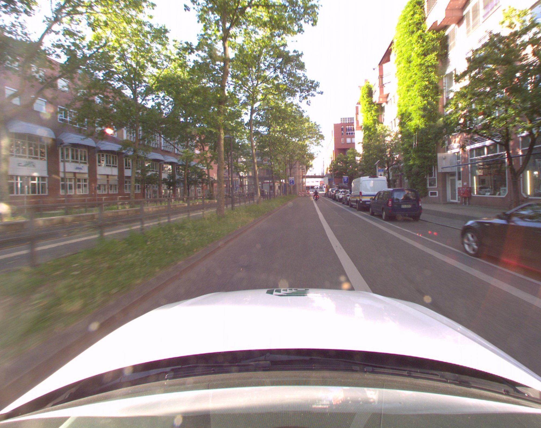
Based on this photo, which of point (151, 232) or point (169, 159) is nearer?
point (151, 232)

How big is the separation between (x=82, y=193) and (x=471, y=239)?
138ft

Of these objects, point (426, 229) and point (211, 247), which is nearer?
point (211, 247)

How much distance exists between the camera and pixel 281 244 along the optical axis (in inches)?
293

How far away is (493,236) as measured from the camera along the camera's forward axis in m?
5.13

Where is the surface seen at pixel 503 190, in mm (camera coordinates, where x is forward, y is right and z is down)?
(16563, 15495, -1512)

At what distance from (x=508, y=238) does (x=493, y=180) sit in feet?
71.5

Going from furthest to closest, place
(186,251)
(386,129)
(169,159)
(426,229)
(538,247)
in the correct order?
1. (169,159)
2. (386,129)
3. (426,229)
4. (186,251)
5. (538,247)

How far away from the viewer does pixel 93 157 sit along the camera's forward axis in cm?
3723

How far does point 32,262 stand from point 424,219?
1393 cm

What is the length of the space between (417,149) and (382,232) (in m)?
18.7

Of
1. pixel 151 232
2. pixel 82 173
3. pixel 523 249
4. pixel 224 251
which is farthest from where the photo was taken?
pixel 82 173

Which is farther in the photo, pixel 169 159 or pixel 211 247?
pixel 169 159

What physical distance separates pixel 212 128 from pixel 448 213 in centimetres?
1324

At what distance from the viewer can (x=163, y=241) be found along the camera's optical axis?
662cm

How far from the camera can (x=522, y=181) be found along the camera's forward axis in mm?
14740

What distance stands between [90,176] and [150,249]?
38.3 meters

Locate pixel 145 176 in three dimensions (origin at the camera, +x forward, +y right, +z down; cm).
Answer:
(4044, -1876, -576)

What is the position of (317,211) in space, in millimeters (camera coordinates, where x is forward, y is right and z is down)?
(18334, 3371, -208)

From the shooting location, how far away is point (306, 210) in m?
18.8

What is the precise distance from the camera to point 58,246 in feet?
20.5

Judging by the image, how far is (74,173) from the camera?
34.6 meters

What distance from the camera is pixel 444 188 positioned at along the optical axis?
22.8m
